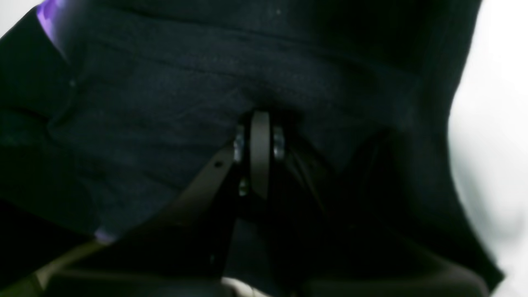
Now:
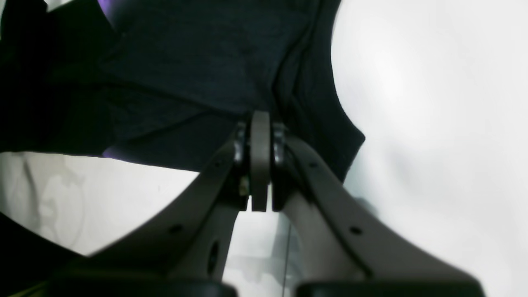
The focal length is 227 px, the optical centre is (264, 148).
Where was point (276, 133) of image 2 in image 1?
on the gripper
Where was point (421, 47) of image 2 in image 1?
out of view
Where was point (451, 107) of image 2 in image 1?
out of view
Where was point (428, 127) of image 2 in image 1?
out of view
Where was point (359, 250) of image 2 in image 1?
on the gripper
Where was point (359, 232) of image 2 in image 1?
on the gripper
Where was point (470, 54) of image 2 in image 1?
out of view
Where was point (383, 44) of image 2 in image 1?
out of view
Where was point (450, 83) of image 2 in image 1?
out of view
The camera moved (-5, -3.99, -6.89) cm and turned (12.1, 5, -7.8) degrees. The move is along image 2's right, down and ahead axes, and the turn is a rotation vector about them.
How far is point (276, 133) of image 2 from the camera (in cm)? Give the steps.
In image 1: it moves with the camera, so can't triangulate
Estimated depth ≈ 9.9 cm
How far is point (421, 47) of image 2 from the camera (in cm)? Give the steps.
In image 1: out of view, so can't triangulate
Estimated depth ≈ 16.2 cm
